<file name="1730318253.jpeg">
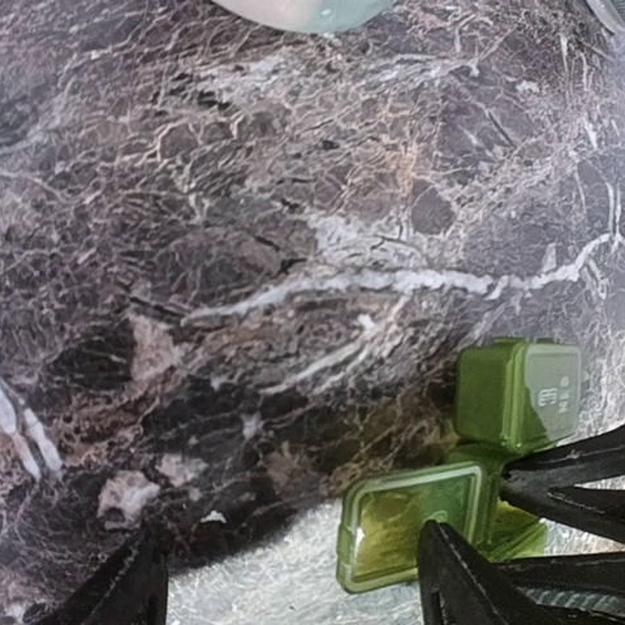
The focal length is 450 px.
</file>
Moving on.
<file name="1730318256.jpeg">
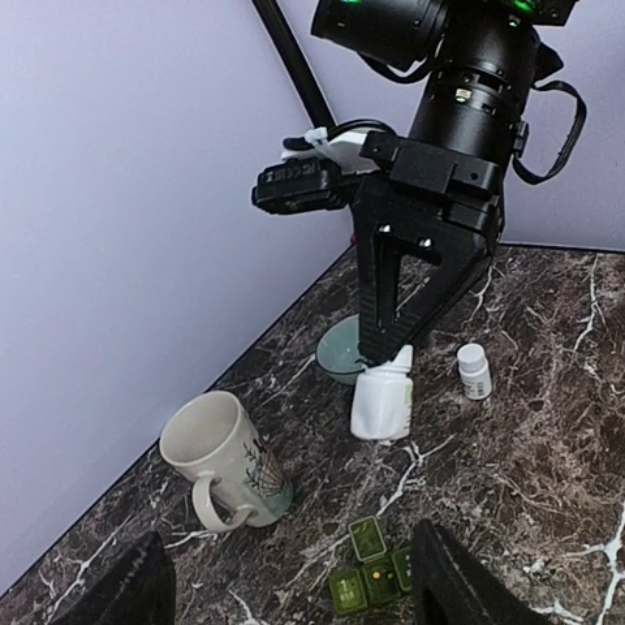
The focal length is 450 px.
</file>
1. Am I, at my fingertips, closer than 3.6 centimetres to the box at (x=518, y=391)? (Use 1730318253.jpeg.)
no
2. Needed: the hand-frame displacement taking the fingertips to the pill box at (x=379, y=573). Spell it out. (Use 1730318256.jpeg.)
eight centimetres to the right, twenty-five centimetres down, fifteen centimetres forward
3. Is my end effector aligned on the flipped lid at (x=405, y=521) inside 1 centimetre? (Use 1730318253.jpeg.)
no
